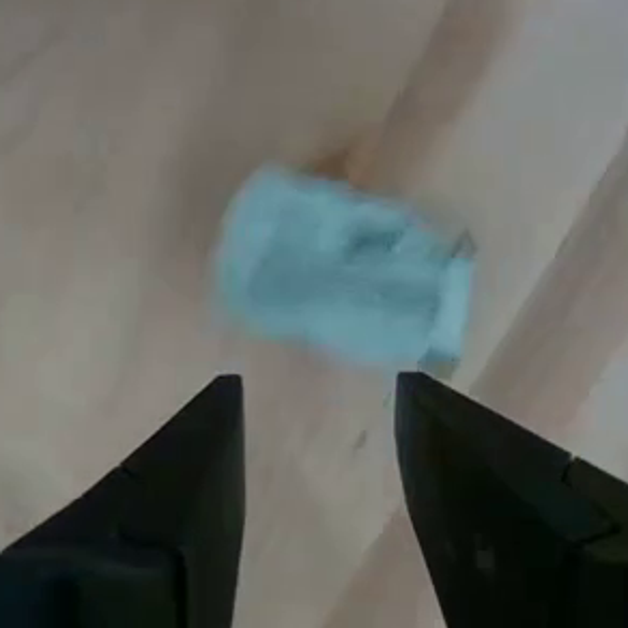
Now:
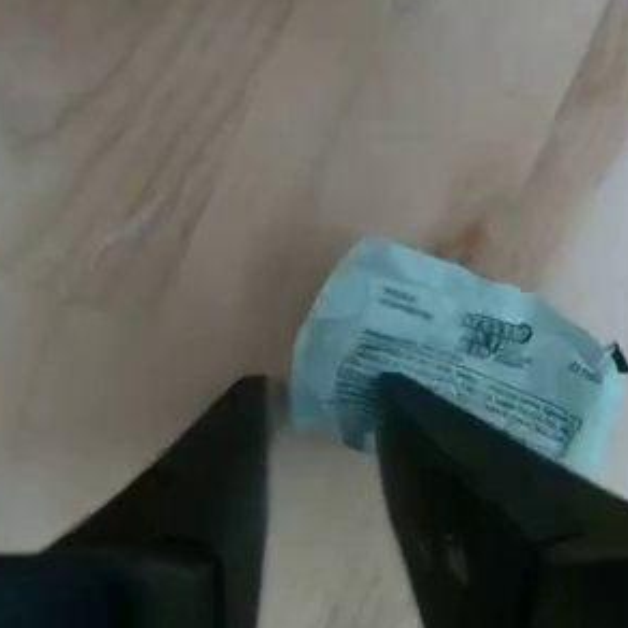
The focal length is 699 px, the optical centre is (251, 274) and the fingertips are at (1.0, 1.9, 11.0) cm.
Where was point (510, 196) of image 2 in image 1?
[375, 129]
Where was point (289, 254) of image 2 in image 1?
[195, 168]
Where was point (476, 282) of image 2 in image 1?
[353, 199]
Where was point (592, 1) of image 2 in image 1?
out of view
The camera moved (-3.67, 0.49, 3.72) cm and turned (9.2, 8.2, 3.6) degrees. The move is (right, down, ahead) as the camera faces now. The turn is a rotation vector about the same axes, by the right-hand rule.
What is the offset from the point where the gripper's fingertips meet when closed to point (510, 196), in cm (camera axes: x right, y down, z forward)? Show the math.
Match in image 1: (375, 129)
Lens distortion: small
Without the rotation = (375, 129) rotated by (-9.2, -8.2, -3.6) degrees = (267, 240)
Parallax in x = 267 - 510 = -243 px
Pixels from centre = 267 - 251 = 16 px
Depth = (focal length * move right - pixels from centre * move ahead) / parallax = (699 * (-3.67) - 16 * 3.72) / (-243) = (-2565.33 - 59.52) / (-243) = -2624.85 / (-243) = 10.8 cm
Right of the camera = (x - centre x) * depth / focal length = (510 - 251) * 10.8 / 699 = 4.0 cm
Down from the camera = (y - centre y) * depth / focal length = (196 - 274) * 10.8 / 699 = -1.2 cm
Offset = (right, down, depth) - fingertips = (4.0, -1.2, 10.8) - (1.0, 1.9, 11.0) = (3.0, -3.1, -0.2) cm
Between the fingers? no
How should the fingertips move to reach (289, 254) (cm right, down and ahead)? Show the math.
Match in image 1: (195, 168)
Lens distortion: small
Without the rotation = (195, 168) rotated by (-9.2, -8.2, -3.6) degrees = (90, 287)
Parallax in x = 90 - 289 = -199 px
Pixels from centre = 90 - 251 = -161 px
Depth = (focal length * move right - pixels from centre * move ahead) / parallax = (699 * (-3.67) - (-161) * 3.72) / (-199) = (-2565.33 - (-598.92)) / (-199) = -1966.41 / (-199) = 9.9 cm
Right of the camera = (x - centre x) * depth / focal length = (289 - 251) * 9.9 / 699 = 0.5 cm
Down from the camera = (y - centre y) * depth / focal length = (254 - 274) * 9.9 / 699 = -0.3 cm
Offset = (right, down, depth) - fingertips = (0.5, -0.3, 9.9) - (1.0, 1.9, 11.0) = (-0.5, -2.2, -1.1) cm
Between the fingers? no
